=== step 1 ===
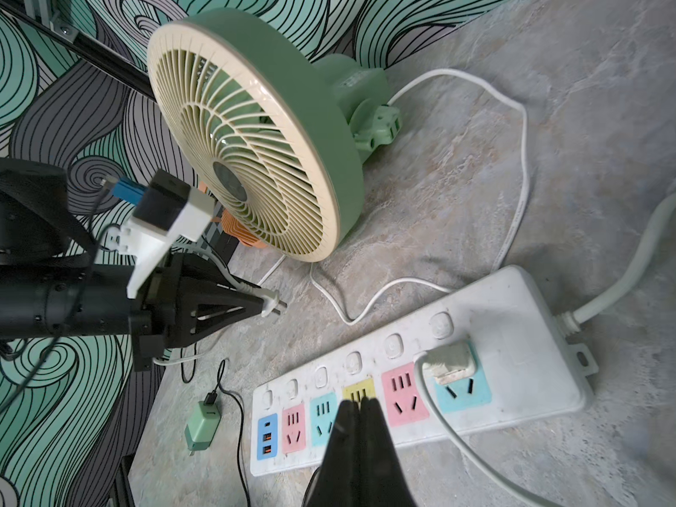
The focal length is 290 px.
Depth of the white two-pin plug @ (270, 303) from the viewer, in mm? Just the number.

327

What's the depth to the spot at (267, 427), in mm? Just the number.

298

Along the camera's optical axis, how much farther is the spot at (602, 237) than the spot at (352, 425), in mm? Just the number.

88

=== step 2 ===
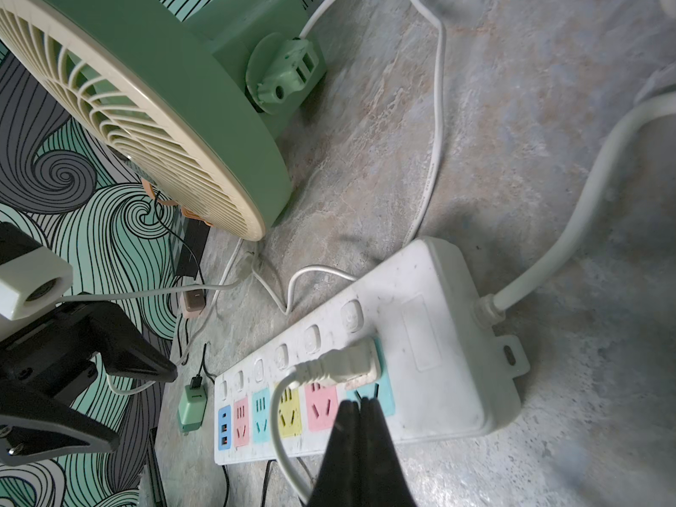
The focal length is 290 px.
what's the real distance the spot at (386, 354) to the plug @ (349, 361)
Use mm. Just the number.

18

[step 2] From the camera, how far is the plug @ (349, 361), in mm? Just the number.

135

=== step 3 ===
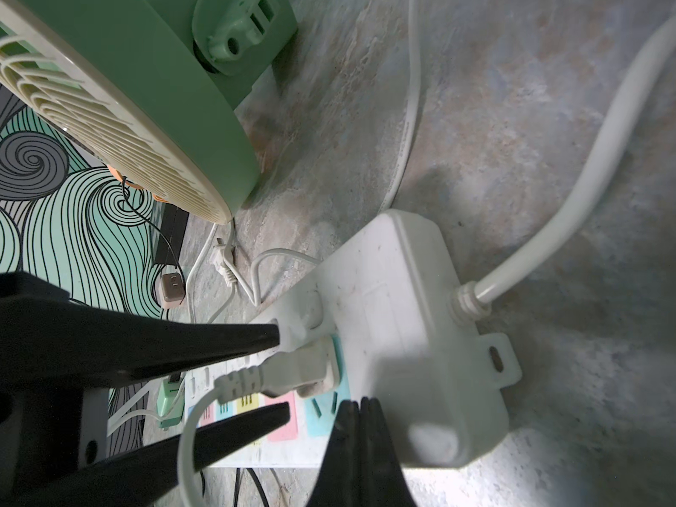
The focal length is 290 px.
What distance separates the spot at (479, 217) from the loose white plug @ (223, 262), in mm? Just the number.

270

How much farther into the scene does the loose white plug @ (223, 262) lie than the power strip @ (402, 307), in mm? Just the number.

220

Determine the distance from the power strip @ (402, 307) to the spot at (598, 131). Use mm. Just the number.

77

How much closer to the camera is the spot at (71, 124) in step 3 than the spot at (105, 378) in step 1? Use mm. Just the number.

441

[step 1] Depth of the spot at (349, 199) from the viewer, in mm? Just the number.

253

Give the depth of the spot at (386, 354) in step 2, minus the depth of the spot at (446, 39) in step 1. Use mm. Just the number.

-198

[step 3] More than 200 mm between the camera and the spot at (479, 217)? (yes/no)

no

